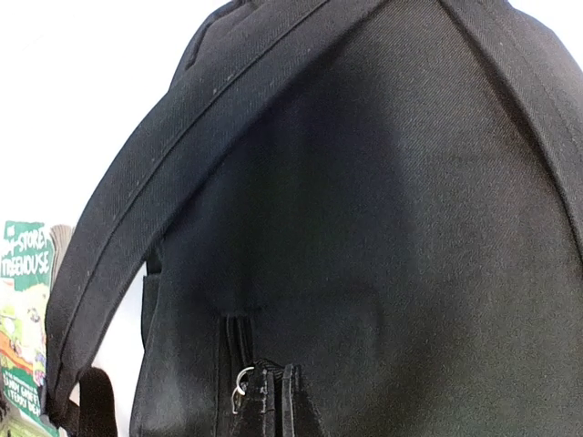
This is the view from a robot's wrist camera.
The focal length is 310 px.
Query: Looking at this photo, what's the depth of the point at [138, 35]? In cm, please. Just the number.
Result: 26.9
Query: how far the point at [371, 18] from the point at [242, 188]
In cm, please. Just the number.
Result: 11.6
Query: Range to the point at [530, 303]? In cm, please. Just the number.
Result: 11.2
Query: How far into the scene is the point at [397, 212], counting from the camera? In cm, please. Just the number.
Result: 13.3
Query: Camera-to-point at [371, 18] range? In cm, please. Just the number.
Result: 14.3
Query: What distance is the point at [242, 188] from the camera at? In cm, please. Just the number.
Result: 14.8
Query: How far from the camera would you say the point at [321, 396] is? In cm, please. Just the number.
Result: 12.7
